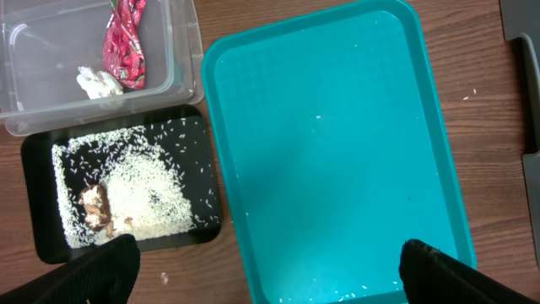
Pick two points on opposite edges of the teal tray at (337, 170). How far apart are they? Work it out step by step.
Actual span ≈ 30.6 cm
Opposite edges: (226, 189), (448, 136)
Span in pixels = √((448 - 226)² + (189 - 136)²) = 228 px
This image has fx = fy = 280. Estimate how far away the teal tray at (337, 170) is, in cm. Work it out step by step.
Distance from the camera = focal length · actual span / span in pixels = 280 · 30.6 / 228 = 37.6 cm
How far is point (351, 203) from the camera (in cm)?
38.3
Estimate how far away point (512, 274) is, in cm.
36.6
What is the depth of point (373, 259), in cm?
38.0
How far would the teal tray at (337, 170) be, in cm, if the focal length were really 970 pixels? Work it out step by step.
Distance from the camera = focal length · actual span / span in pixels = 970 · 30.6 / 228 = 130.2 cm
